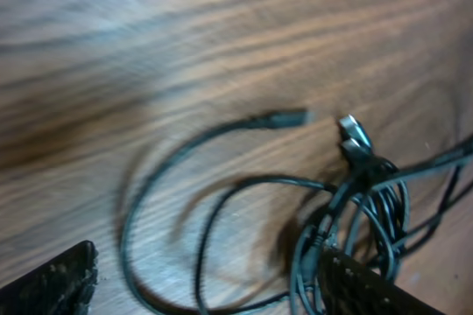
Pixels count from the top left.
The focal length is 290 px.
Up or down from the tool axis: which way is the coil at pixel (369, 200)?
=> down
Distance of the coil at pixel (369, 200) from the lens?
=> approximately 0.171 m
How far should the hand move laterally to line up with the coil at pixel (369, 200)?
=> right by 0.096 m
